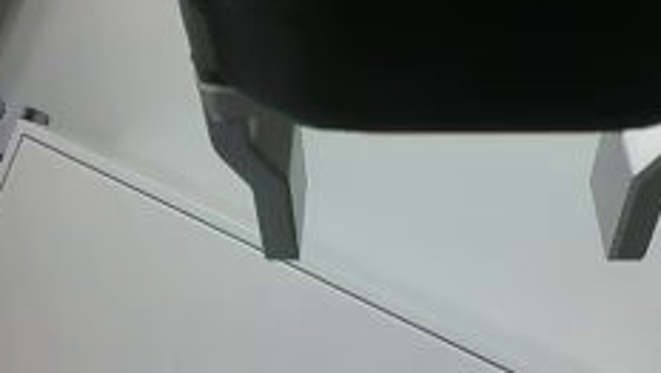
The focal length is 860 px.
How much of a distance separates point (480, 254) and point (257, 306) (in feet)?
1.24

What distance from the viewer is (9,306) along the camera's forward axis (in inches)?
57.99

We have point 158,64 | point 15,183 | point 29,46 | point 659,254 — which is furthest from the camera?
point 29,46

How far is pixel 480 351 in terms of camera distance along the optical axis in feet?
3.67

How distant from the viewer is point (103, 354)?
4.507 feet

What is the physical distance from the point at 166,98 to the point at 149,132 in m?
0.07

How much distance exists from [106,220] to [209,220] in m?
0.19

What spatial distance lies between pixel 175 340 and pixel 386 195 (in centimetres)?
42.8

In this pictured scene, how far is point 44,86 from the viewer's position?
1840 millimetres

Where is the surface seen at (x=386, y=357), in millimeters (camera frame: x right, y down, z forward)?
(75, 232, 1170)

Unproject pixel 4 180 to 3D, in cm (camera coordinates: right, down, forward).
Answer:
(-55.3, -0.9, 151.9)

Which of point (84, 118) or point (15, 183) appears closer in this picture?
point (15, 183)

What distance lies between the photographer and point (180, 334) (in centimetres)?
131.7

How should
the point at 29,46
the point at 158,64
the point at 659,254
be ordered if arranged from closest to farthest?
1. the point at 659,254
2. the point at 158,64
3. the point at 29,46

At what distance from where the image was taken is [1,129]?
1.86m

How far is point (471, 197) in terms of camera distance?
1.42m

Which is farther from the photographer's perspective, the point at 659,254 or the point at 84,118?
the point at 84,118

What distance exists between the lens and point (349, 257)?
1484 mm

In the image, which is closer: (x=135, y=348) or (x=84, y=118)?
(x=135, y=348)

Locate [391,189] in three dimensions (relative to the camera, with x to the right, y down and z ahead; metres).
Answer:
(0.105, 0.005, 1.482)

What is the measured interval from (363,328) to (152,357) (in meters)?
0.35

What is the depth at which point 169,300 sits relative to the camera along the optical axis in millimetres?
1335

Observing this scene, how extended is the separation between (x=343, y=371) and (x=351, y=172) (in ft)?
1.42
